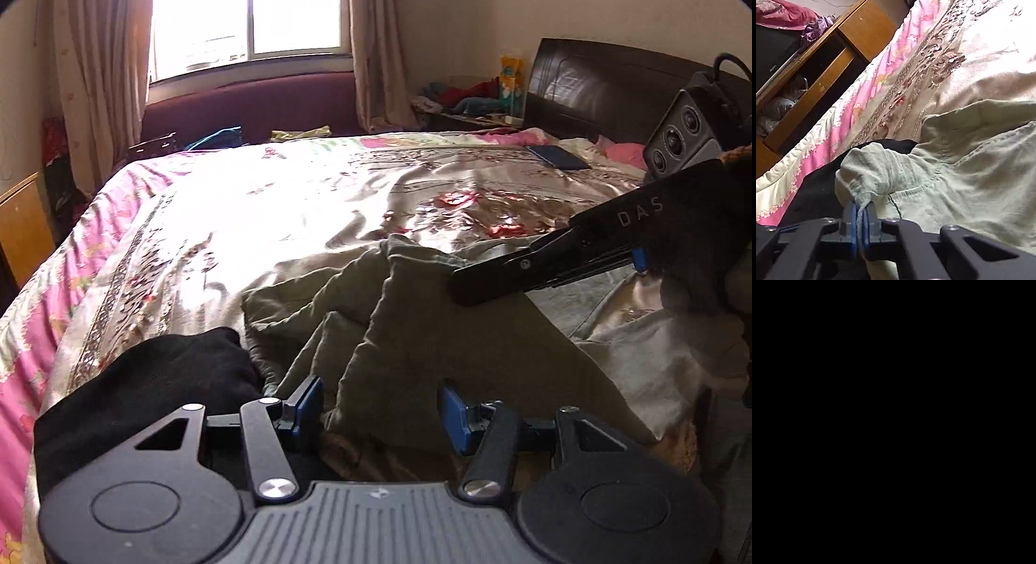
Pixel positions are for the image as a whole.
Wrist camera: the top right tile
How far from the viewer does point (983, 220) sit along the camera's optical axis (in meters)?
0.22

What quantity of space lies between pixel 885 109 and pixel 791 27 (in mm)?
1204

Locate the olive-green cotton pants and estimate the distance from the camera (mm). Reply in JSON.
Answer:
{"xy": [1025, 175], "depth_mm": 235}

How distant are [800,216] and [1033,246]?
0.32 m

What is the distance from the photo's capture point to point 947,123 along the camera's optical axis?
0.33 meters

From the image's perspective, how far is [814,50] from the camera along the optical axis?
114.8 cm

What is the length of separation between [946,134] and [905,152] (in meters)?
0.07

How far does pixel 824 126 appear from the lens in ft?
2.38

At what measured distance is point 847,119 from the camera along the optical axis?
2.185 feet

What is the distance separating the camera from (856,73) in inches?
52.16

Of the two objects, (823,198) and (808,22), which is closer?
(823,198)

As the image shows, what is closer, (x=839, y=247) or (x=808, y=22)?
(x=839, y=247)

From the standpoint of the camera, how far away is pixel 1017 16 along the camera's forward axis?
457 millimetres

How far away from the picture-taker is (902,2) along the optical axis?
2276 millimetres

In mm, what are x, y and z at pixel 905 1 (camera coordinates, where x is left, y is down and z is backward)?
(-115, -1260, -2273)

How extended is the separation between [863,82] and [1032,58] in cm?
52.1

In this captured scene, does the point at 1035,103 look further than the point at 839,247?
Yes

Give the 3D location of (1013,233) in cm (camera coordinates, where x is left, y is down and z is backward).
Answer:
(-9.6, 7.3, -19.5)
